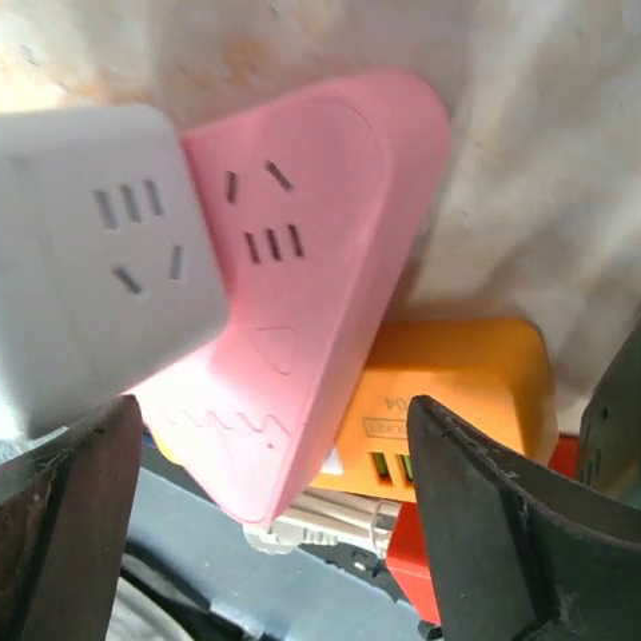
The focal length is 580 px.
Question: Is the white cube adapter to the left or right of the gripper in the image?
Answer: Left

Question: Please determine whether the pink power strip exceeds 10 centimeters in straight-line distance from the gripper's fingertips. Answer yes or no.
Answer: No

